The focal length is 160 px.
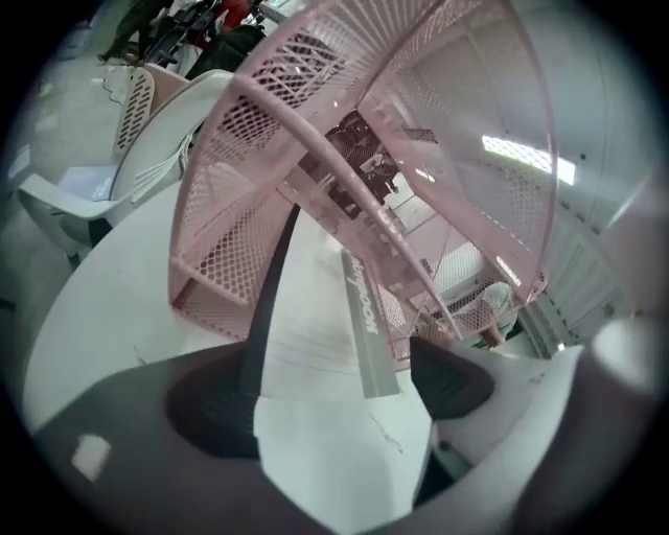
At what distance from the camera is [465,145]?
1899 millimetres

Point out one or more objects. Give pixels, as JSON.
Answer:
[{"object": "notebook", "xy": [314, 334]}]

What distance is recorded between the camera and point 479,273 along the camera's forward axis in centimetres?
326.7

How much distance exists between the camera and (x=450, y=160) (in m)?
2.339

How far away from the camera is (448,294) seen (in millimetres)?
3798
